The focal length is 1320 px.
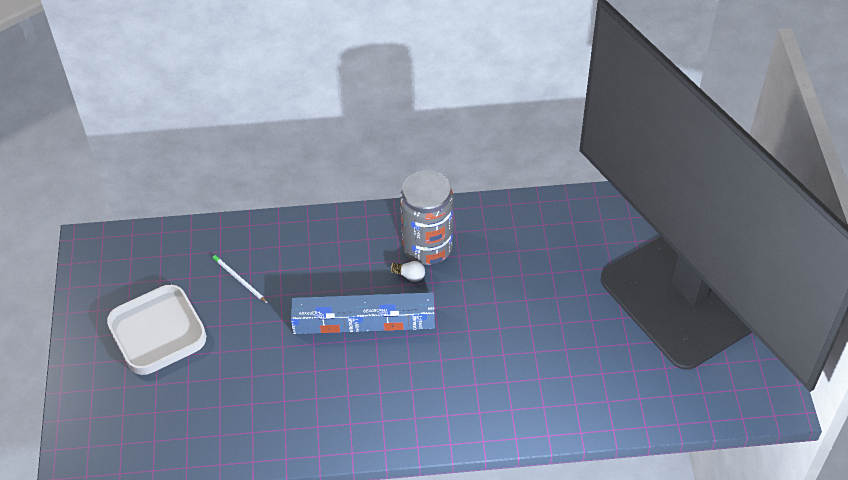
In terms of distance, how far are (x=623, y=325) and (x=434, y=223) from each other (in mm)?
336

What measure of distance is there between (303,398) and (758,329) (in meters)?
0.680

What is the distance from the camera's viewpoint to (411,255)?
2.121 m

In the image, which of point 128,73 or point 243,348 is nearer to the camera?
point 243,348

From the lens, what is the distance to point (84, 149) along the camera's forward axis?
3.349 metres

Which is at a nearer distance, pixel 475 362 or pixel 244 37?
pixel 475 362

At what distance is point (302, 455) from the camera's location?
6.340 feet

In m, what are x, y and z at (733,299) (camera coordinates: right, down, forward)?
(0.453, 0.087, 1.928)

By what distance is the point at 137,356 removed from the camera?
2034 millimetres

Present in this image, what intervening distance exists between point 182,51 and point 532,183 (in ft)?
2.616

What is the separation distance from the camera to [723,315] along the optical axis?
205.4 centimetres

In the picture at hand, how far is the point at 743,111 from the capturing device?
3.391 m

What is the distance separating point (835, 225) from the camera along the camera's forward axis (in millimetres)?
1630

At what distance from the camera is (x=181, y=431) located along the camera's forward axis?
6.427ft

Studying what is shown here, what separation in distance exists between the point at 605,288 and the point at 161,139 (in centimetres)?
94.7

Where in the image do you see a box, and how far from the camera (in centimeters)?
(363,313), 202.6 centimeters

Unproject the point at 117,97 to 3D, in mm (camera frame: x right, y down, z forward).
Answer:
(-566, -263, 2432)

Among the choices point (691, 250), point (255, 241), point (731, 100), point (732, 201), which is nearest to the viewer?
point (732, 201)

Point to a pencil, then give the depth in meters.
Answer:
[239, 278], 2.114 meters
